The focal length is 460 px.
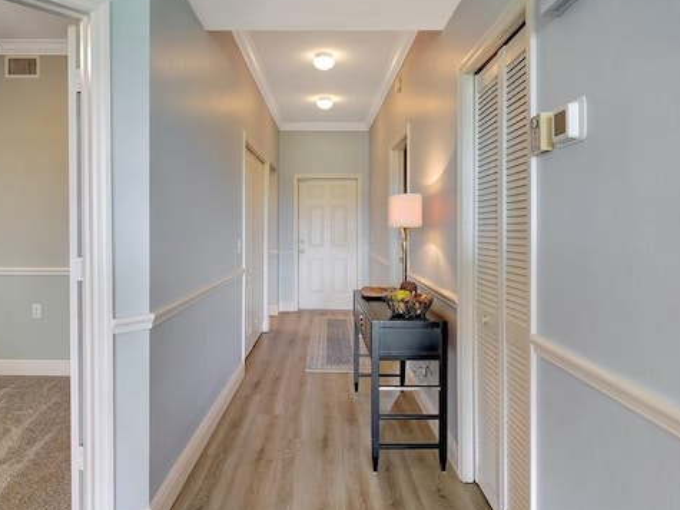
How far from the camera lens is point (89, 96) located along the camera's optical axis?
1.65m

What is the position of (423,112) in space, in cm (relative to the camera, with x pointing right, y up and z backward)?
(56, 96, -313)

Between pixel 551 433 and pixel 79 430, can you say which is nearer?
pixel 551 433

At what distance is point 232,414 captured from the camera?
3.05m

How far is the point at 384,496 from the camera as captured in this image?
212 cm

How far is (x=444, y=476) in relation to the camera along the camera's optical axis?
2.32 m

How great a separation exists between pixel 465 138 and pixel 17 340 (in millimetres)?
3787

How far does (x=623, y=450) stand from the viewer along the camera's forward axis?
3.55ft

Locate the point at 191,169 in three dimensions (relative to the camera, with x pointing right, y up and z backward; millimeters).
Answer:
(-787, 448, -2390)

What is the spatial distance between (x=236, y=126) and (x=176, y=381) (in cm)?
220

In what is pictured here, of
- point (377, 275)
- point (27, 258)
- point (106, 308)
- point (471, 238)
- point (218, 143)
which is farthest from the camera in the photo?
point (377, 275)

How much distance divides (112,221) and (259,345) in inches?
132

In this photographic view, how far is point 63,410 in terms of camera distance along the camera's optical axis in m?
3.01

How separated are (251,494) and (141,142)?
1.63m

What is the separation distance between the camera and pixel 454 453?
2.40 m

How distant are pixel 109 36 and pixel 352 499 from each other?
7.11 feet

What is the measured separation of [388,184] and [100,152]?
3540 mm

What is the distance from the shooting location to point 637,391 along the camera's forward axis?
1.01m

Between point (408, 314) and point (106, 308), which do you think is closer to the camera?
point (106, 308)

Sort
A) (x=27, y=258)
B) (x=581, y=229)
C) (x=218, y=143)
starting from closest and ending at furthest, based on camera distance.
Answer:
1. (x=581, y=229)
2. (x=218, y=143)
3. (x=27, y=258)

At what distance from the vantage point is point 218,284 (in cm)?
302

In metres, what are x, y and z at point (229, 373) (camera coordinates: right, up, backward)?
(-0.82, -0.88, -3.36)

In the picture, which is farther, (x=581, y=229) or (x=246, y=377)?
(x=246, y=377)
